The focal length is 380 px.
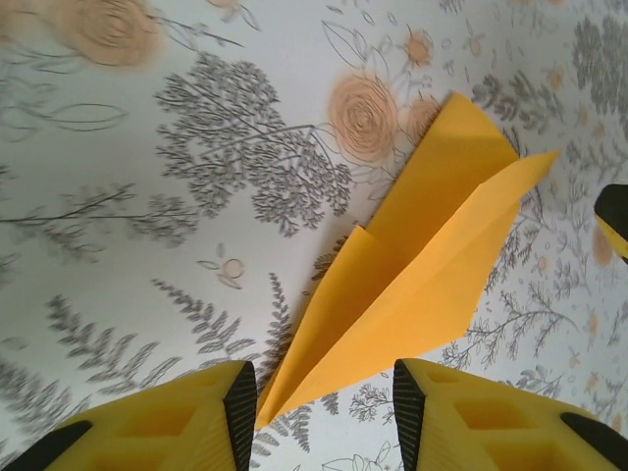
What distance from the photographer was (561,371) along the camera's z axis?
10.96 inches

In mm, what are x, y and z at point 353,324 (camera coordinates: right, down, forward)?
(16, 38, 165)

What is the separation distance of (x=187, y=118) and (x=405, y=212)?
107 mm

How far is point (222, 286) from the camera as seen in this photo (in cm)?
14.2

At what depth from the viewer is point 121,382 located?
124 mm

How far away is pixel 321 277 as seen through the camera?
0.165m

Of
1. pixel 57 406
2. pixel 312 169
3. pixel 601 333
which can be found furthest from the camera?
pixel 601 333

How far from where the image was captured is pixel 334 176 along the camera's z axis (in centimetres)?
16.8

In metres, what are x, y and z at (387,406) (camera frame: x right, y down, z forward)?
(0.034, 0.084, 0.186)

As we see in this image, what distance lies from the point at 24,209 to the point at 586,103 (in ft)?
1.181

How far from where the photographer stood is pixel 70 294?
116 millimetres

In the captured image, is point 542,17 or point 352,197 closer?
point 352,197

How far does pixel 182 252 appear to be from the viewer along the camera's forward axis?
134 mm

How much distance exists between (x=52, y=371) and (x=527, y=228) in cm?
26.2

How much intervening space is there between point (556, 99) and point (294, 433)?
0.278m

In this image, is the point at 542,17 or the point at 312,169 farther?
the point at 542,17

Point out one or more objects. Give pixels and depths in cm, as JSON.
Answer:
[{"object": "plane", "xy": [422, 265], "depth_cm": 17.8}]

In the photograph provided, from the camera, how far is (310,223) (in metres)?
0.162
